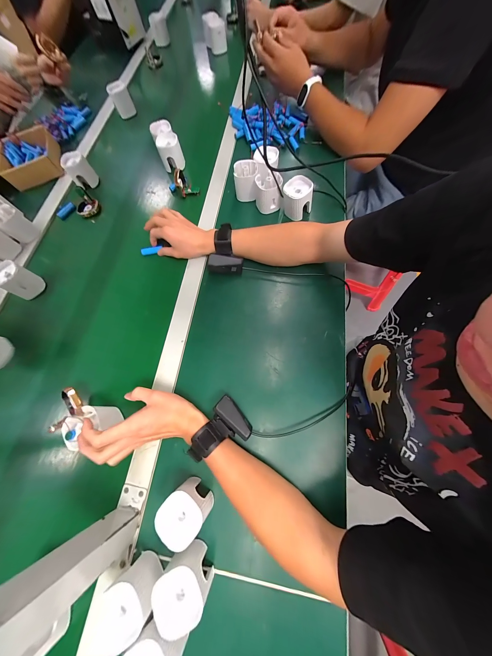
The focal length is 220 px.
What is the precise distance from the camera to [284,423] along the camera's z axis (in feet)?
1.183

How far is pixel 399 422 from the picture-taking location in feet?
0.879

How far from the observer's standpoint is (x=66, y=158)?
56.8 centimetres

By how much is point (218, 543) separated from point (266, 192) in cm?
63.8

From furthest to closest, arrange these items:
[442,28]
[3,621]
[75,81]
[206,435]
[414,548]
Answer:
[75,81] > [442,28] > [206,435] > [414,548] > [3,621]

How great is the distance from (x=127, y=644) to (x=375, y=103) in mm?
1616

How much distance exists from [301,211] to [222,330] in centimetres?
31.9

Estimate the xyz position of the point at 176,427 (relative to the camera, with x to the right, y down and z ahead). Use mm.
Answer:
(-101, 146, 317)

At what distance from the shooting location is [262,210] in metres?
0.518

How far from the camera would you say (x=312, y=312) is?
0.427 meters

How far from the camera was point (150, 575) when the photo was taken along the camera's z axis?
0.918 ft

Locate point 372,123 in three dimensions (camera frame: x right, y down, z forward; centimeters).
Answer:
(27.5, -44.7, 47.4)

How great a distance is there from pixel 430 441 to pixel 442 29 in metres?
0.654

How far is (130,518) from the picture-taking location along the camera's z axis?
12.28 inches

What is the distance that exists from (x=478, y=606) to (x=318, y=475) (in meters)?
0.183

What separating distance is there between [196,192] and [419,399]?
631 mm

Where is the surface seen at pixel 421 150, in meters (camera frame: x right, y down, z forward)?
(0.422, -0.427, 0.523)

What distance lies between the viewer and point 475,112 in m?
0.459

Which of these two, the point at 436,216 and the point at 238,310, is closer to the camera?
the point at 436,216

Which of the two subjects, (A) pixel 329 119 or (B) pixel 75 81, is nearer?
(A) pixel 329 119

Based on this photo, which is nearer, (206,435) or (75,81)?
(206,435)

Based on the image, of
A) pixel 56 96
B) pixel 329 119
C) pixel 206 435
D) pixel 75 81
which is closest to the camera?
pixel 206 435

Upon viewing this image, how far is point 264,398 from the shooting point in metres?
0.382
